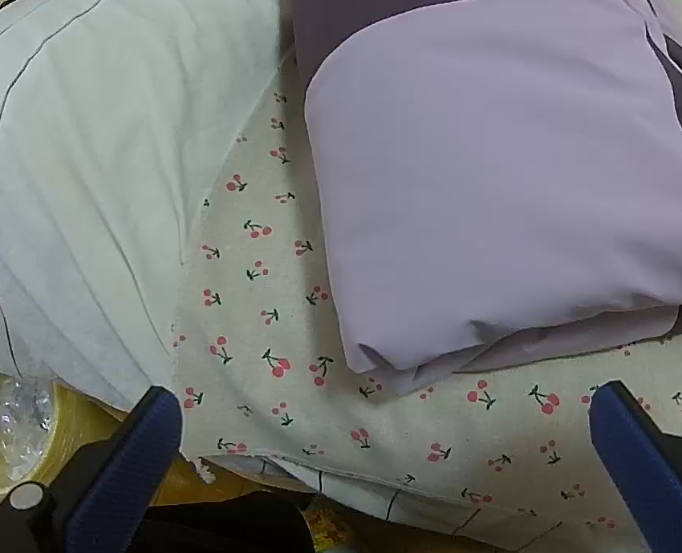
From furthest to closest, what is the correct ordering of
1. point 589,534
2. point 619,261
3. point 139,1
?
point 139,1 → point 589,534 → point 619,261

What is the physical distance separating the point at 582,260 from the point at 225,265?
0.672 feet

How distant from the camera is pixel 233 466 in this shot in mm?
327

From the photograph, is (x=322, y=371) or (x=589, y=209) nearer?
(x=589, y=209)

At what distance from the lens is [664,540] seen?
0.220 ft

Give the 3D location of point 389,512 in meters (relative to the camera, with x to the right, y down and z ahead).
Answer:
(0.032, 0.170, 0.327)

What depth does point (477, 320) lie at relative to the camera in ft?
0.602

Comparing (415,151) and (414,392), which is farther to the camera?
(414,392)

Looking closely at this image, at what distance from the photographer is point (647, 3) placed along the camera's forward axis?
0.730 ft

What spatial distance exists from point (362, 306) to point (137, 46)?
0.249 m

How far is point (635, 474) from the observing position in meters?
0.082

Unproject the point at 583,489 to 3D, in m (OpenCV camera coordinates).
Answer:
(0.131, 0.120, 0.233)

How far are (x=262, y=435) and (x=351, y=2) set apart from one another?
0.876 feet

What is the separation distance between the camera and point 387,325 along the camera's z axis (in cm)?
19.6

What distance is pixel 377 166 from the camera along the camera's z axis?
21.9 centimetres

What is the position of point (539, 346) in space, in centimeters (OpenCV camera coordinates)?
(10.1, 3.7, 23.8)

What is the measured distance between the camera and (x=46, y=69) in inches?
10.44

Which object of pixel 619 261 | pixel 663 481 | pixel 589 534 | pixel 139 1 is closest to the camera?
pixel 663 481

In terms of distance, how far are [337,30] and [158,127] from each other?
12.9cm

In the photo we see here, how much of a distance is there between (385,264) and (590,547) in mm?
234

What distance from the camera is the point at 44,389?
48.6 centimetres

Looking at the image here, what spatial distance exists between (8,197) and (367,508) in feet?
1.049

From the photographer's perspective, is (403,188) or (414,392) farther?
(414,392)
